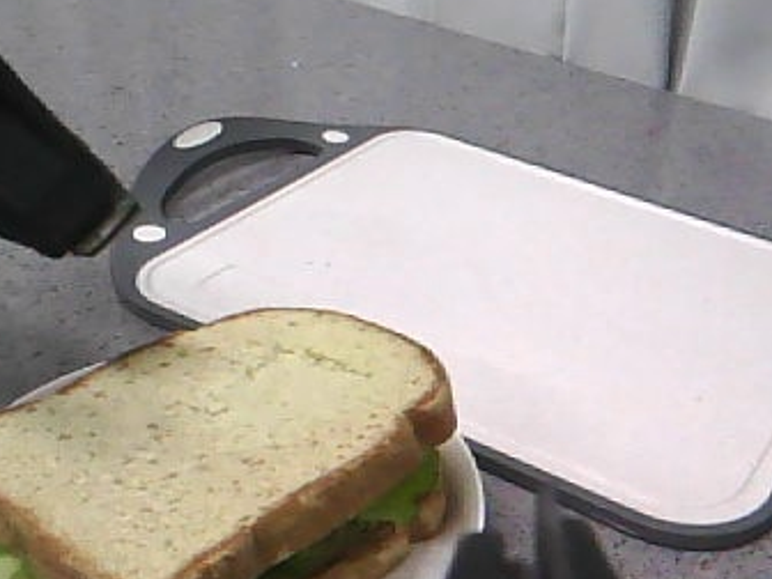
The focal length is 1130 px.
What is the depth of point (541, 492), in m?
0.431
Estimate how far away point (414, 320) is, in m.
0.516
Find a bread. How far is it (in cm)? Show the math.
Location: (150, 485)
Opposite edges: (32, 569), (448, 389)
Apparent span = √((448 - 32)² + (569 - 389)²) = 453 px
Actual span ≈ 13.2 cm
Depth = focal length × actual span / apparent span = 1130 × 13.2 / 453 = 32.9 cm
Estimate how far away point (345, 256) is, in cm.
56.0
